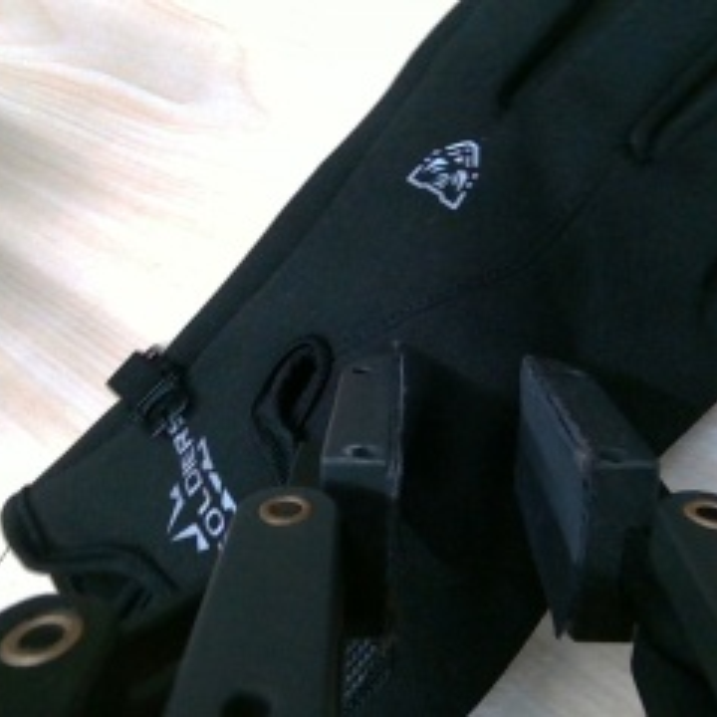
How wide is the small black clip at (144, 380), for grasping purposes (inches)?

0.4

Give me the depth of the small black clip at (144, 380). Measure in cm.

12.8

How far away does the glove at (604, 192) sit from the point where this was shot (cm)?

10.7

